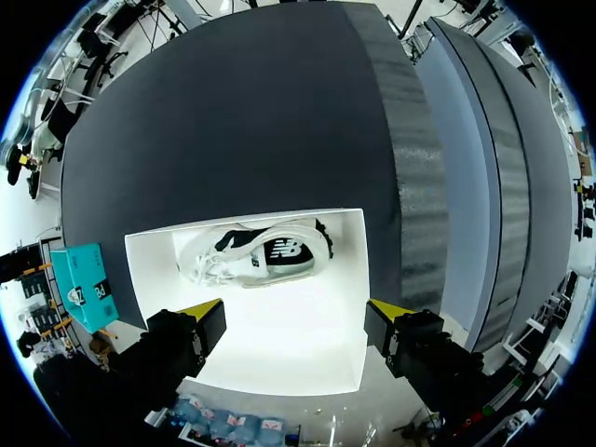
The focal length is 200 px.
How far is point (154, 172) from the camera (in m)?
0.374
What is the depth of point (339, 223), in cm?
34.9
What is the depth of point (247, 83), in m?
0.335
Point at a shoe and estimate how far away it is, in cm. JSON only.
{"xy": [291, 250], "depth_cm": 32.0}
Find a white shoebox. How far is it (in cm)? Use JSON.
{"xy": [292, 340], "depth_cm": 38.0}
